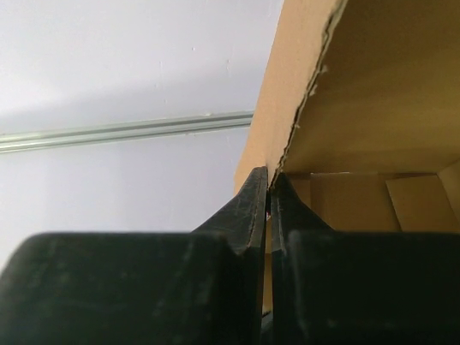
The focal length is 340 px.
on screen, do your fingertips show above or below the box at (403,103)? below
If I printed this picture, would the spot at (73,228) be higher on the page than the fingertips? no
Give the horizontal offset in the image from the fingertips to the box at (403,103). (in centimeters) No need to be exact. right 7
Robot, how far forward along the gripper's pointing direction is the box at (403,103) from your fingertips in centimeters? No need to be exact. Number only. 6
